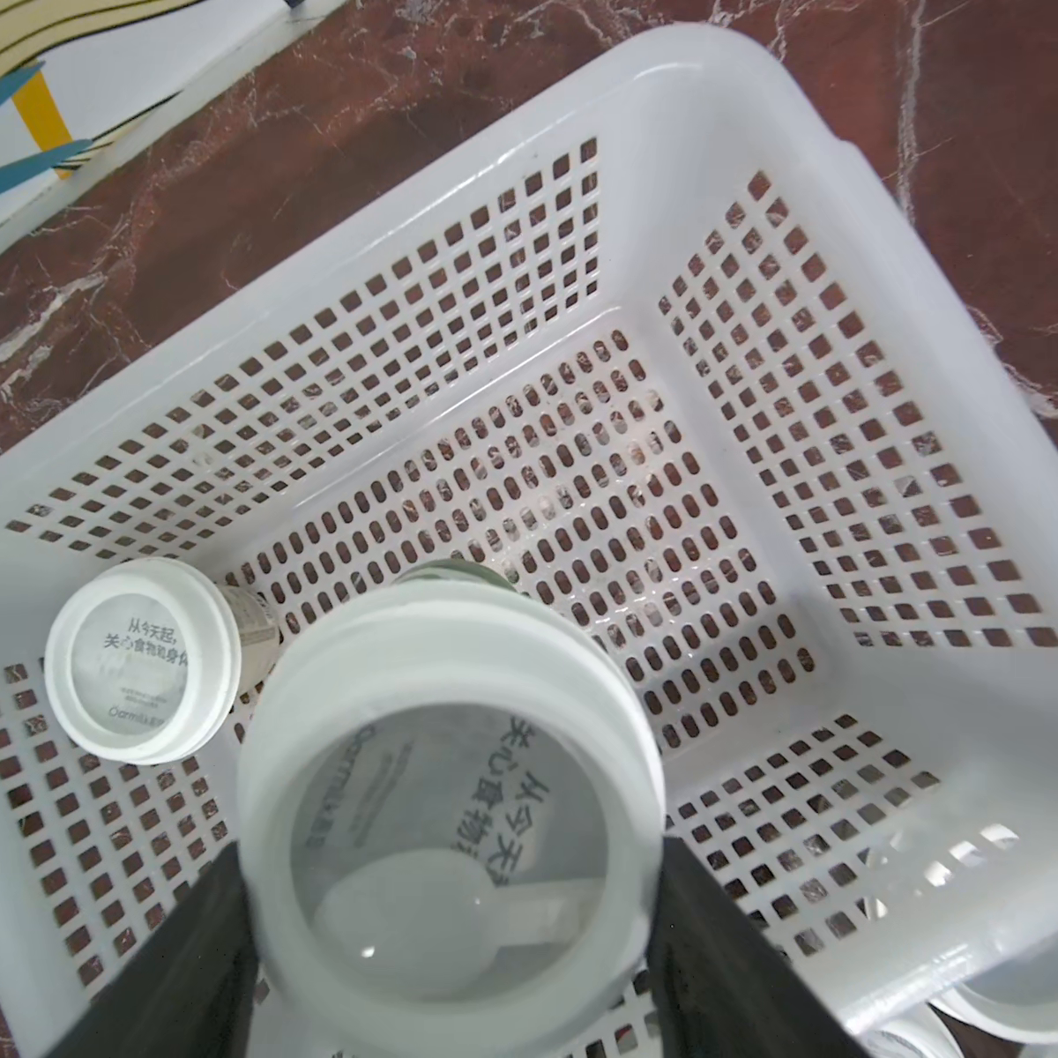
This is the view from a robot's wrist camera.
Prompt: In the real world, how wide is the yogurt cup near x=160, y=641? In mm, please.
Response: About 69 millimeters

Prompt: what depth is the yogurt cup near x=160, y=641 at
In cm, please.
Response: About 22.3 centimeters

